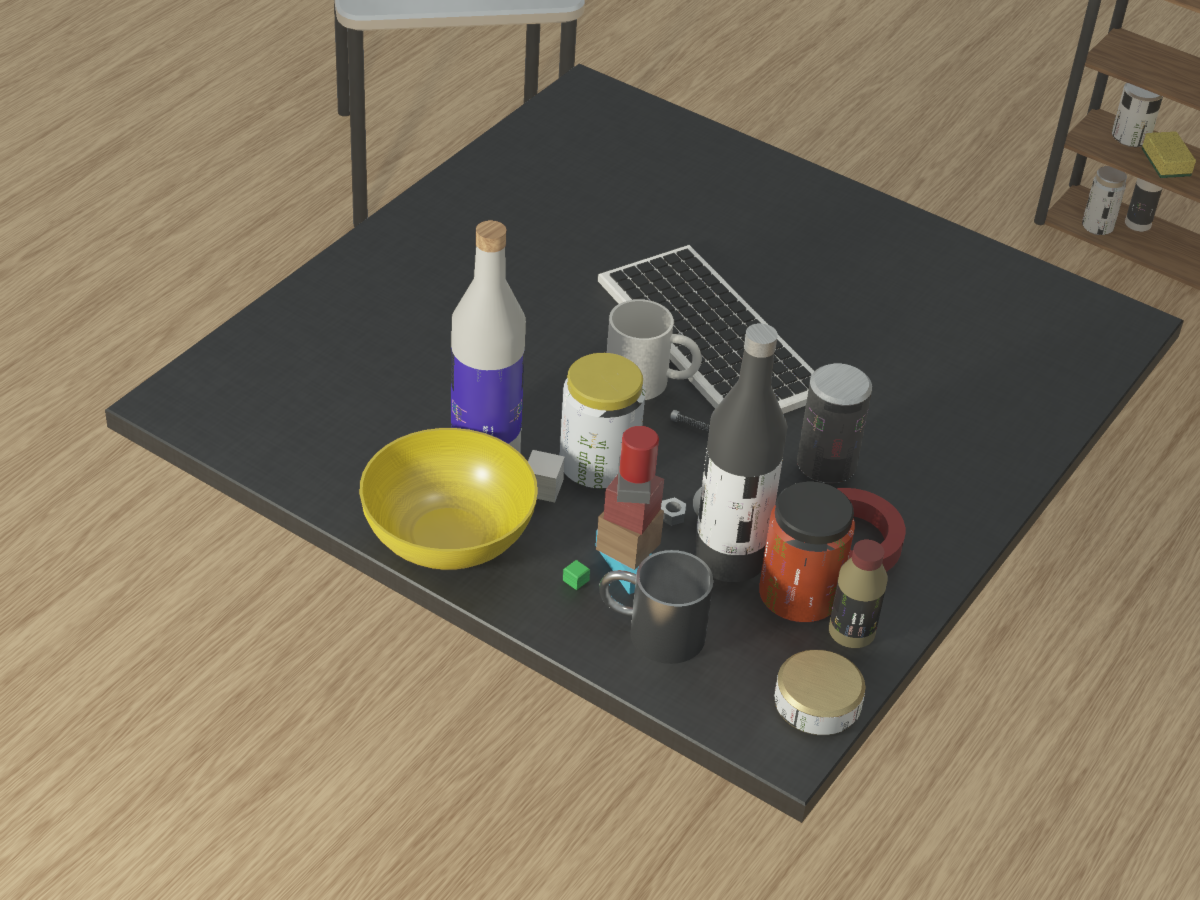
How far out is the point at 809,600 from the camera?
80.37 inches

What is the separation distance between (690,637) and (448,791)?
100.2 centimetres

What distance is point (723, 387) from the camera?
7.560 feet

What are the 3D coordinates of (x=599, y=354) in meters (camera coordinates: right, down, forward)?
(-0.001, -0.101, 2.163)

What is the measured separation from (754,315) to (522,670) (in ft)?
2.90

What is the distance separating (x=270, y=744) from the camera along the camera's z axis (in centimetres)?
295.1

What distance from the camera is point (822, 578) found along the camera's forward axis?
2.02 m

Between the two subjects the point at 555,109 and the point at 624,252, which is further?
the point at 555,109

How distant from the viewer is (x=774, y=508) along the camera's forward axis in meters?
2.03

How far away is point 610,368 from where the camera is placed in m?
2.15

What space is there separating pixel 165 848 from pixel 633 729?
0.69 m

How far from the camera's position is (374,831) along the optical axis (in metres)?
2.85

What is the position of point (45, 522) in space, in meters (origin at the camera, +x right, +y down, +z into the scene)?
(-0.882, 0.115, 3.250)

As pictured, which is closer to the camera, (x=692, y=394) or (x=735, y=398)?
(x=735, y=398)

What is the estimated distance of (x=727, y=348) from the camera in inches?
92.72

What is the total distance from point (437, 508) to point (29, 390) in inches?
61.13

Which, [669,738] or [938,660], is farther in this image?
[938,660]
